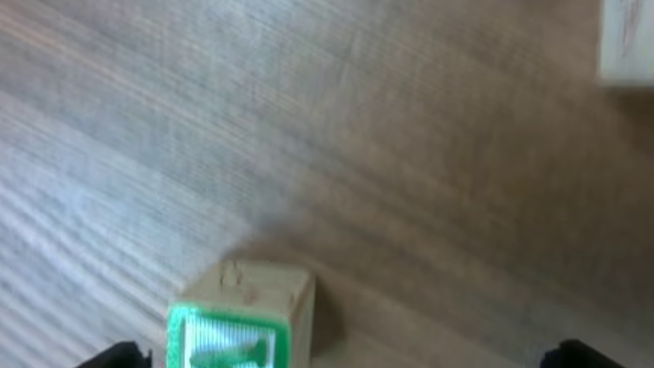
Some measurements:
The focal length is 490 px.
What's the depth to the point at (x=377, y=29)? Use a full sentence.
The range from the camera to the point at (x=377, y=29) is 124 millimetres.

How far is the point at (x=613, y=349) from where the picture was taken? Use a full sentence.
The distance from the camera to the point at (x=613, y=349) is 129 millimetres.

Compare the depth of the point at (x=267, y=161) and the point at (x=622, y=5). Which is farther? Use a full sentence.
When the point at (x=267, y=161) and the point at (x=622, y=5) are compared by camera distance, the farther is the point at (x=267, y=161).

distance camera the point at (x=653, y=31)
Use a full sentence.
The distance from the camera to the point at (x=653, y=31) is 90 millimetres.

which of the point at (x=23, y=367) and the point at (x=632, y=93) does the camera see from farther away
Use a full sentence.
Of the point at (x=23, y=367) and the point at (x=632, y=93), the more remote from the camera is the point at (x=23, y=367).

